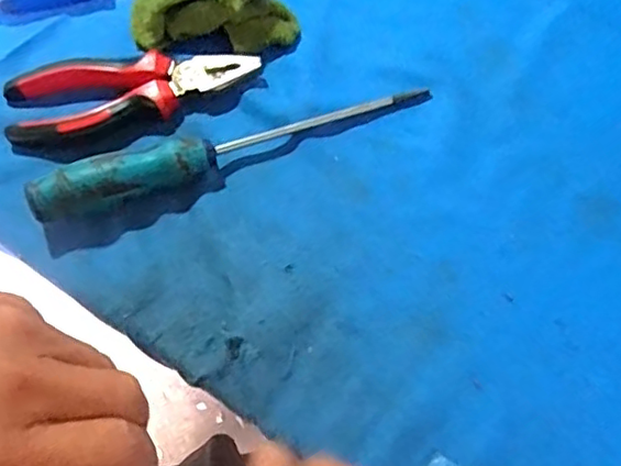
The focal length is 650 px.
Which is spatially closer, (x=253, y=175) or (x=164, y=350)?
(x=164, y=350)

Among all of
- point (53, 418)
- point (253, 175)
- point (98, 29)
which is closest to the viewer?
point (53, 418)

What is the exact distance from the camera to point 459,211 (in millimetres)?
393

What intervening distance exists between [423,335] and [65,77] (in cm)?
27.5

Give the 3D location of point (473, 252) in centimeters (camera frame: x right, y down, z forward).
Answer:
(9.6, 1.1, 38.3)

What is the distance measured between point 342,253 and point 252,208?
0.201 ft

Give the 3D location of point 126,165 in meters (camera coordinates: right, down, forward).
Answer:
(-0.105, -0.039, 0.373)

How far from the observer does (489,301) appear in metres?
0.372

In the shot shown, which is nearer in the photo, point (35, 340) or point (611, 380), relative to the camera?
point (35, 340)

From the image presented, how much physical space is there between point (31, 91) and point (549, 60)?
0.342 meters

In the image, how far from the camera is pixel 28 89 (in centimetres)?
41.4

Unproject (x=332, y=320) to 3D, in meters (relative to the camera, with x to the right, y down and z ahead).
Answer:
(0.012, 0.049, 0.366)

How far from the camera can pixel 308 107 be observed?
16.56 inches

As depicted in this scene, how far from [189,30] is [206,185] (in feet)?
0.364

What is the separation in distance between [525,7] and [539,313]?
0.223 m

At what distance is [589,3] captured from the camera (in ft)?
1.508

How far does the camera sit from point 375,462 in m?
0.337

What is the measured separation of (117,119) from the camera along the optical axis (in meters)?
0.409

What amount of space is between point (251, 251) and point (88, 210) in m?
0.096

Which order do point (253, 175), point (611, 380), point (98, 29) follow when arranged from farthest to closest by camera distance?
point (98, 29) → point (253, 175) → point (611, 380)

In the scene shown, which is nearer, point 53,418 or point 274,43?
point 53,418

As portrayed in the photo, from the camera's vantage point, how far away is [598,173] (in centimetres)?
40.3

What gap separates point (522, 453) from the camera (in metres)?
0.341
